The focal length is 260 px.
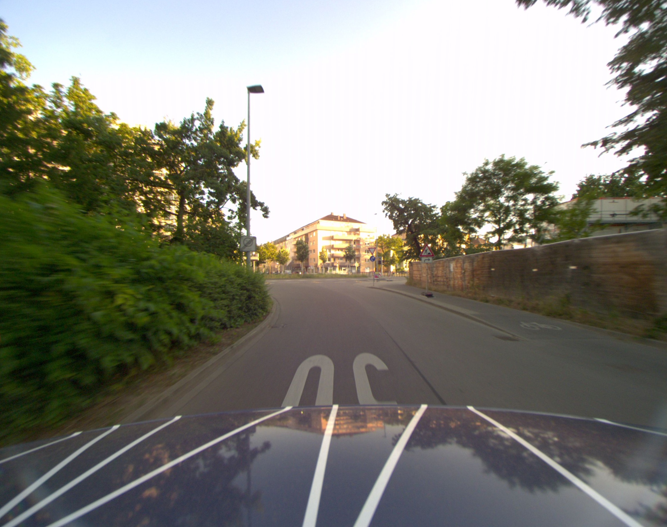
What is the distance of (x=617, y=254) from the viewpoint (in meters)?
6.46

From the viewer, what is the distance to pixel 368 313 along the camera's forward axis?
401 inches

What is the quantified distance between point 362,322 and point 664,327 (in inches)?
268

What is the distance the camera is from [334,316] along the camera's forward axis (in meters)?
9.54

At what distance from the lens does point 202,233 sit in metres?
10.3

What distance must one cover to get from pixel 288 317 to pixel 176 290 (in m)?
5.56

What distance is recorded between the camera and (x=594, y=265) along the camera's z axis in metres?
7.09

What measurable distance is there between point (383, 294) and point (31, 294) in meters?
16.9

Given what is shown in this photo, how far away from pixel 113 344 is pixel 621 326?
395 inches

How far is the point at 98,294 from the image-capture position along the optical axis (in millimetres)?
2950

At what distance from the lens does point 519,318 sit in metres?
8.56

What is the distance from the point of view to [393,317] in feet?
30.3

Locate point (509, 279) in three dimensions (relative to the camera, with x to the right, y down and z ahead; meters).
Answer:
(7.28, 0.66, 10.73)

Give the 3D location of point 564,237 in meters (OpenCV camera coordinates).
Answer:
(8.83, -0.98, 9.96)

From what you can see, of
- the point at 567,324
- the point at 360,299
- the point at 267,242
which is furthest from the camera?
the point at 267,242

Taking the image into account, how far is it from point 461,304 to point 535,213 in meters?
6.38

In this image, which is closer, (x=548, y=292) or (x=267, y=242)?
(x=548, y=292)

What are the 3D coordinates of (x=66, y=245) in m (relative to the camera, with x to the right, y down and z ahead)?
(-3.02, -0.19, 3.00)

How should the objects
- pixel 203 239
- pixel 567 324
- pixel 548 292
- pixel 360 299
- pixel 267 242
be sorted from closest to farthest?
pixel 567 324, pixel 548 292, pixel 203 239, pixel 360 299, pixel 267 242

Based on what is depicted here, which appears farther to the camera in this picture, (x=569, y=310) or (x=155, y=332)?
(x=569, y=310)

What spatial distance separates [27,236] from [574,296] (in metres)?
11.3

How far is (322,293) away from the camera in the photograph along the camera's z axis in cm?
1831
